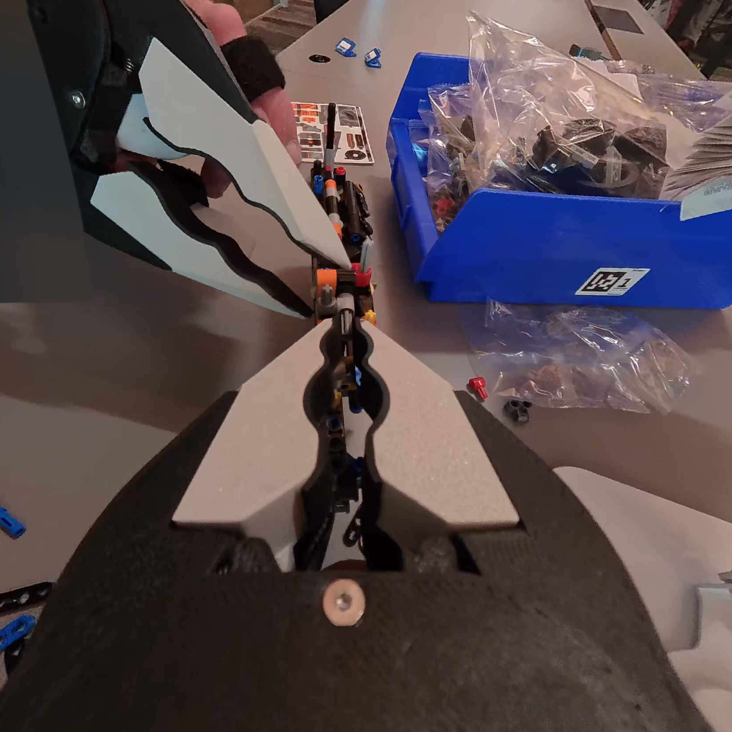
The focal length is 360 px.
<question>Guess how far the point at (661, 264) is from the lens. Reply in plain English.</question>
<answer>The camera is separated from the point at (661, 264) by 264 mm.</answer>
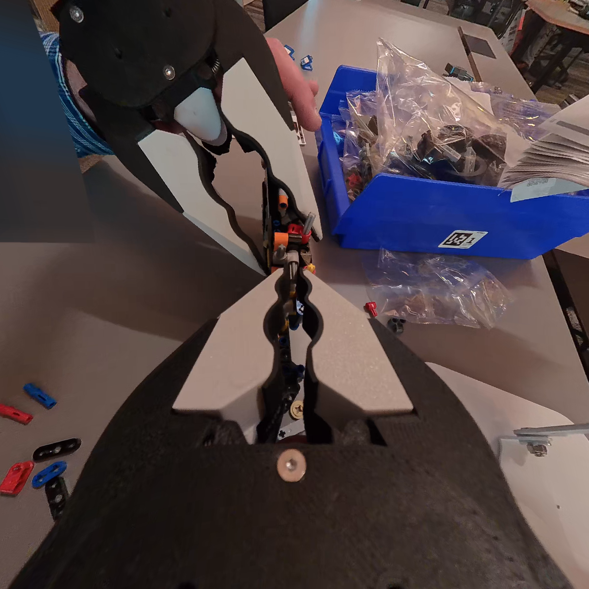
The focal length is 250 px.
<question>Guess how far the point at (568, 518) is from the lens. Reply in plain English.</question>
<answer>The camera is separated from the point at (568, 518) by 179 mm.</answer>
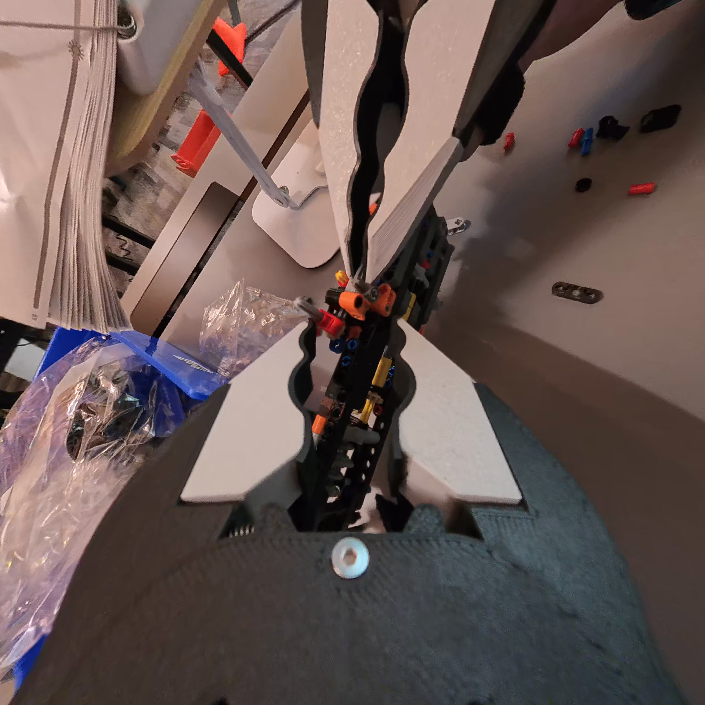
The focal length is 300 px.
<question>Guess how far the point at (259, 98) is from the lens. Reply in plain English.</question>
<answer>The camera is separated from the point at (259, 98) by 432 mm.</answer>
